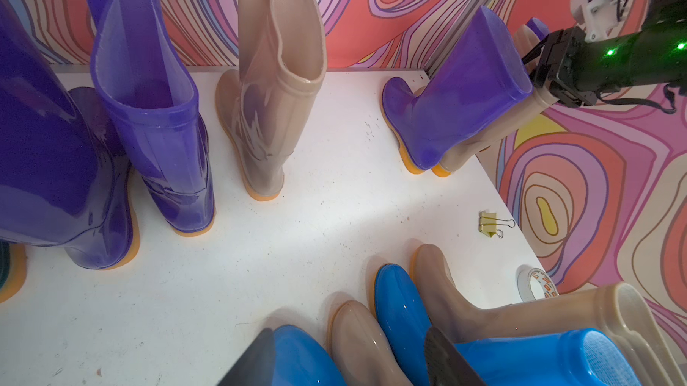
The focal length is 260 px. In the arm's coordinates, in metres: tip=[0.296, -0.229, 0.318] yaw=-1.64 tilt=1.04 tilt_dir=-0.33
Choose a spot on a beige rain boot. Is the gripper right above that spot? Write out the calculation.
Beige rain boot: at (610, 309)
Going straight down, the gripper lands at: (259, 350)
Offset right in the image ≈ 0.268 m
Offset up in the image ≈ 0.027 m
Image right, in the arm's axes = (cos(yaw), sin(yaw)) = (cos(-1.64), sin(-1.64)) = (-0.069, -0.998)
Image up, in the arm's axes = (-sin(yaw), cos(yaw)) = (0.998, -0.069)
Move = offset right × image right + offset up × image up = 0.268 × (-0.069, -0.998) + 0.027 × (0.998, -0.069) = (0.008, -0.269) m
New position = tip + move = (0.296, -0.229) + (0.008, -0.269) = (0.304, -0.498) m
Length of the move = √(0.008² + (-0.269)²) = 0.269 m
Lined up (within 0.02 m)? 0.269 ≥ 0.02, so no
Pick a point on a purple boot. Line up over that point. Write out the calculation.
Purple boot: at (56, 160)
Going straight down, the gripper lands at: (259, 350)
Offset right in the image ≈ -0.174 m
Offset up in the image ≈ 0.106 m
Image right, in the arm's axes = (cos(yaw), sin(yaw)) = (cos(-1.64), sin(-1.64)) = (-0.069, -0.998)
Image up, in the arm's axes = (-sin(yaw), cos(yaw)) = (0.998, -0.069)
Move = offset right × image right + offset up × image up = -0.174 × (-0.069, -0.998) + 0.106 × (0.998, -0.069) = (0.118, 0.166) m
New position = tip + move = (0.296, -0.229) + (0.118, 0.166) = (0.414, -0.063) m
Length of the move = √(0.118² + 0.166²) = 0.204 m
Lined up before moving (within 0.02 m)? 0.204 ≥ 0.02, so no
